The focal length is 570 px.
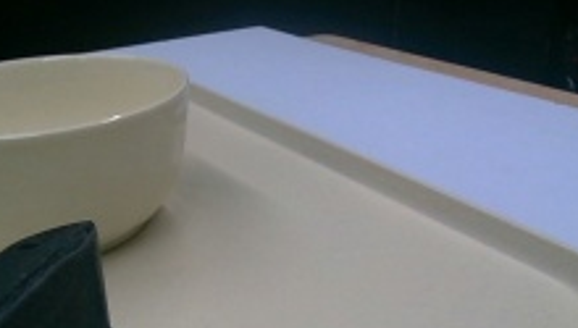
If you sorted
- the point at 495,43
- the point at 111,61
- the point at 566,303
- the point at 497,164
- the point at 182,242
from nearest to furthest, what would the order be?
the point at 566,303 < the point at 182,242 < the point at 111,61 < the point at 497,164 < the point at 495,43

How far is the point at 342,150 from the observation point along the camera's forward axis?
1.017ft

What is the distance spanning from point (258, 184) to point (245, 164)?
0.099 ft

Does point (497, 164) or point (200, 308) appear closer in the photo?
point (200, 308)

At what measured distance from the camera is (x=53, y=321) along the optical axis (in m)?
0.074

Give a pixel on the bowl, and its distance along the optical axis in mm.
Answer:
(35, 148), 194 mm

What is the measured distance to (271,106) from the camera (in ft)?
1.418

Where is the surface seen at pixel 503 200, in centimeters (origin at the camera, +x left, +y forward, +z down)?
(-10.9, 28.3, 1.9)

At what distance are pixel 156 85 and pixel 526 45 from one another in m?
1.423

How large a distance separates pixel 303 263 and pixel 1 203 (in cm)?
11.3

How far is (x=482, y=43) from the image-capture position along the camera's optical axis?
60.37 inches

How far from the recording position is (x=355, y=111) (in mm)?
419

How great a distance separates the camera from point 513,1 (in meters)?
1.469

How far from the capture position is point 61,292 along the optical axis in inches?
2.97

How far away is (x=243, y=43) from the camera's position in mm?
635

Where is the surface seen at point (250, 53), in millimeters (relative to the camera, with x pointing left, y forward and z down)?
(37, 592, -111)

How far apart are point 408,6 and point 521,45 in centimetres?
31.9

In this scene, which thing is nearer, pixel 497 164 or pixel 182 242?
pixel 182 242
